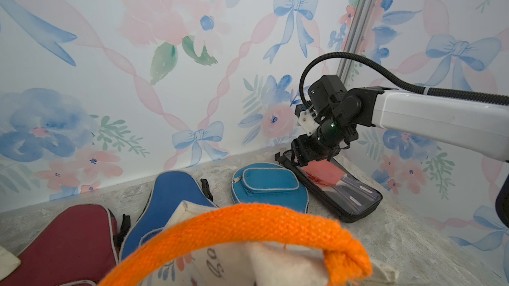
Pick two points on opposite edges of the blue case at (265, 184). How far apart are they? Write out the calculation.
Physical span ≈ 18.8 cm
Edge pixels: (232, 180), (306, 190)
Span in pixels = sqrt((306 - 232)^2 + (190 - 180)^2) = 75 px
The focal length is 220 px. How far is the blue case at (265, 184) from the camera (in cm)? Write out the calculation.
Depth = focal length * physical span / span in pixels = 220 * 18.8 / 75 = 55.1 cm
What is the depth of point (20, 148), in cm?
40.2
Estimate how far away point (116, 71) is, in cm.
42.6
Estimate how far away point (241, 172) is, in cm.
57.1
